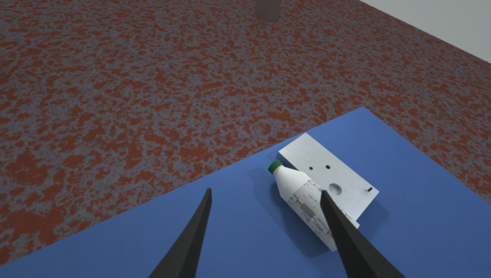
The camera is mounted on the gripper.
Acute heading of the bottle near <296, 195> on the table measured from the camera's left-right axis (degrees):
50 deg
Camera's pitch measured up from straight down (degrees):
41 deg
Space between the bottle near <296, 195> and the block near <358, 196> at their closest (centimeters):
1.0 cm
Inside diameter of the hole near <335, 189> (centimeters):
2.7 cm
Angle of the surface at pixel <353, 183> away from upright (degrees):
90 deg
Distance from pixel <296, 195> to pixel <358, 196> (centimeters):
14.2 cm
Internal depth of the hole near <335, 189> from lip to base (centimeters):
0.8 cm
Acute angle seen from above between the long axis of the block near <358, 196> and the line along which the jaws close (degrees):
48 deg
